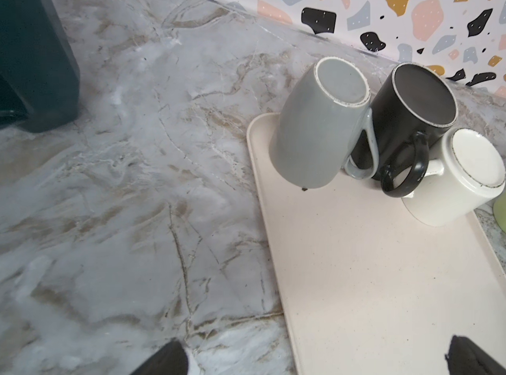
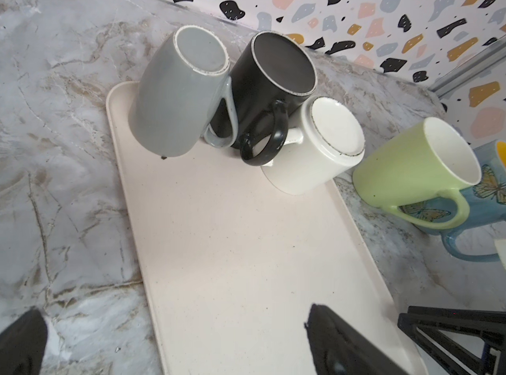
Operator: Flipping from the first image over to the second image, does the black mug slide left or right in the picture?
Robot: Left.
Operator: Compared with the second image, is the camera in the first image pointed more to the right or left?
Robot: Left.
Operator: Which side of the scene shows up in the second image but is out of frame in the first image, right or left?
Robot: Right.
